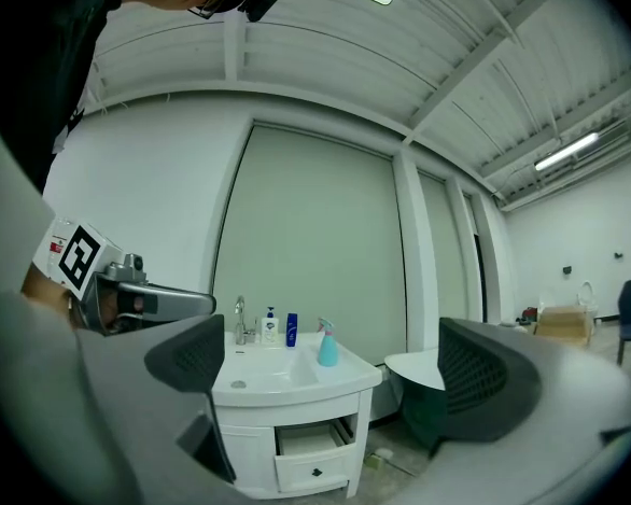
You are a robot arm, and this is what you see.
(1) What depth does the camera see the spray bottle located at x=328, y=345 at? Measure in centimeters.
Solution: 62.9 centimeters
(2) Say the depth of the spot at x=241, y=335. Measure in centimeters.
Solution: 74.1 centimeters
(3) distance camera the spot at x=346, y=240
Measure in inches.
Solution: 49.6 inches
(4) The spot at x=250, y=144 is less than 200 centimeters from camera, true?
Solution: yep
